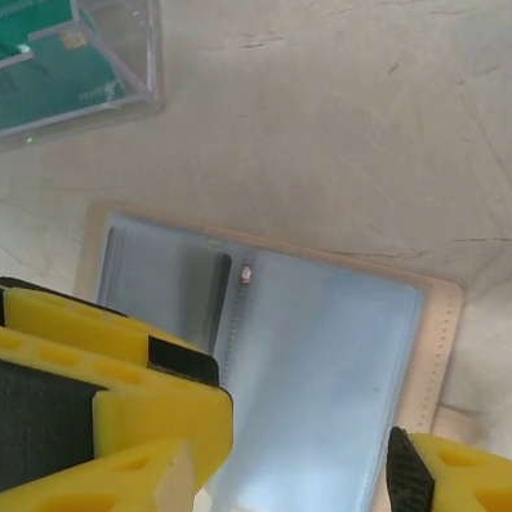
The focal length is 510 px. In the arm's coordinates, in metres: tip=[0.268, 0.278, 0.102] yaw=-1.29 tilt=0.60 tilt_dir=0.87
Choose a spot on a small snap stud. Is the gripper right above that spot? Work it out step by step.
Small snap stud: at (246, 272)
Spot straight below the gripper: (381, 380)
Gap right in the picture ~ -0.051 m
Gap up in the picture ~ 0.037 m
Picture right, in the arm's axes = (cos(yaw), sin(yaw)) = (cos(-1.29), sin(-1.29)) = (0.277, -0.961)
Picture up, in the arm's axes = (-sin(yaw), cos(yaw)) = (0.961, 0.277)
Move = gap right * picture right + gap up * picture up = -0.051 * (0.277, -0.961) + 0.037 * (0.961, 0.277) = (0.021, 0.059) m
Target = tip + move = (0.268, 0.278) + (0.021, 0.059) = (0.289, 0.337) m
Length of the move = sqrt(0.021**2 + 0.059**2) = 0.063 m
Lined up (within 0.02 m)? 0.063 >= 0.02, so no
